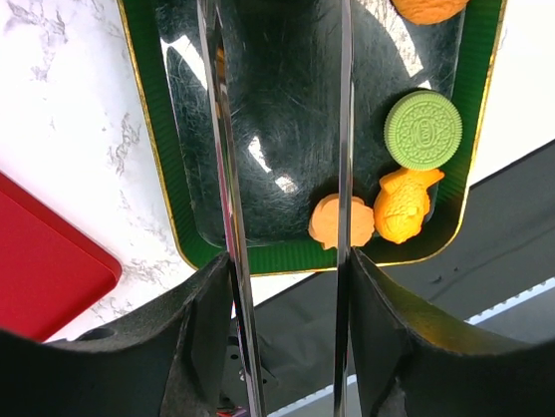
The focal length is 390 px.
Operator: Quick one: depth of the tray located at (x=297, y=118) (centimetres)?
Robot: around 22.8 centimetres
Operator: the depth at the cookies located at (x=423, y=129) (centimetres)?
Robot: around 21.9 centimetres
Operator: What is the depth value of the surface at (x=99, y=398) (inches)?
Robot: around 2.1 inches
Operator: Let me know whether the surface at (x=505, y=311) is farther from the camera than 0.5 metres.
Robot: no
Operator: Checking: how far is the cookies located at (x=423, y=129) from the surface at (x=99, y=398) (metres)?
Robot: around 0.210 metres
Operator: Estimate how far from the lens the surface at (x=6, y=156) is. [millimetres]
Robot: around 236 millimetres
